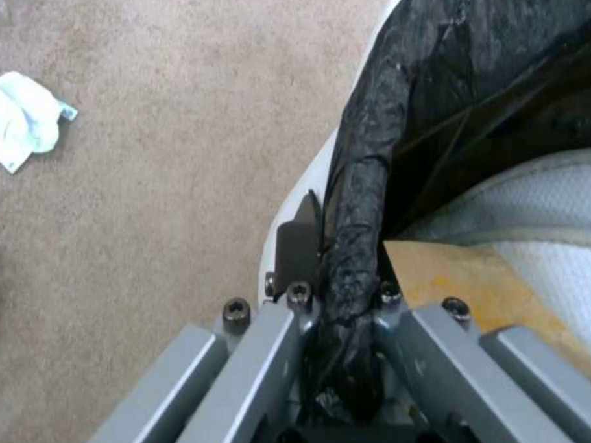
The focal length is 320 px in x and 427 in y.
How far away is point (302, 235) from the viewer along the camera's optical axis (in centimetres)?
11.4

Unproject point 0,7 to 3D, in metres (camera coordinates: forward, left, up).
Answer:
(0.480, 0.453, 0.247)

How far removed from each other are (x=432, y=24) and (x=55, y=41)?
1.916ft

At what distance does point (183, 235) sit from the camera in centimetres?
43.5

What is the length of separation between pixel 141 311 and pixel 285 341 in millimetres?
367

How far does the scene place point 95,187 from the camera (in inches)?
16.77

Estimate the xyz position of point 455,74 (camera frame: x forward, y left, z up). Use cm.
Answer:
(12.0, -6.0, 4.2)

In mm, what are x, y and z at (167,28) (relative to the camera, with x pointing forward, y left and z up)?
(547, 224, 253)

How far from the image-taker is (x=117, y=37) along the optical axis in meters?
0.515

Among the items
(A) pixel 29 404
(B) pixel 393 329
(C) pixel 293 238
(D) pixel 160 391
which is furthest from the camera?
(A) pixel 29 404

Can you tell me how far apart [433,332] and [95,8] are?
2.126 ft

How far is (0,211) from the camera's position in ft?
1.270

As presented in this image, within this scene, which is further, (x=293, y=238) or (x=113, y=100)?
(x=113, y=100)

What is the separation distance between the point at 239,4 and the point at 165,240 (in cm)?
38.8

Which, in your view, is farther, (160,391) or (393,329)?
(393,329)

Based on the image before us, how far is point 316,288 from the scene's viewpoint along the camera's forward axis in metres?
0.105

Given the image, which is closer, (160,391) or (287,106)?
(160,391)

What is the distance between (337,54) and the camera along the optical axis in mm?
631

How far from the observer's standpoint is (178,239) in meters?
0.431

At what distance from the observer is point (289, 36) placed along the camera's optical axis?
24.09 inches

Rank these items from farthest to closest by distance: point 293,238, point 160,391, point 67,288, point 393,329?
point 67,288
point 293,238
point 393,329
point 160,391

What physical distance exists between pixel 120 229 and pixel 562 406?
0.453 m

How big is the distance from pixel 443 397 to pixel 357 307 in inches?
1.16
